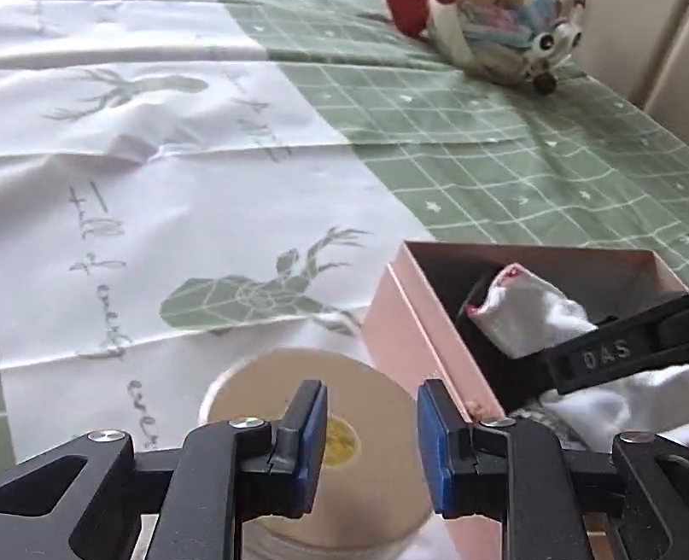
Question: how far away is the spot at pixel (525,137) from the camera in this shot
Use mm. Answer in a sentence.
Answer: The spot at pixel (525,137) lies at roughly 652 mm from the camera.

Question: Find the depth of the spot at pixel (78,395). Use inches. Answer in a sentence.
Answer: Along the camera's viewing axis, the spot at pixel (78,395) is 11.0 in out.

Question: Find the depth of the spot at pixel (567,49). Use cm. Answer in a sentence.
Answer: The spot at pixel (567,49) appears at a camera distance of 76.0 cm.

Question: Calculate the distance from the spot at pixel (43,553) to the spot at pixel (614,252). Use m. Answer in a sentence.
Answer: The real-world distance between the spot at pixel (43,553) and the spot at pixel (614,252) is approximately 0.384 m.

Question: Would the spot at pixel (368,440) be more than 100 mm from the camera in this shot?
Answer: yes

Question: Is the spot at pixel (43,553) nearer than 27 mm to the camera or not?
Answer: no

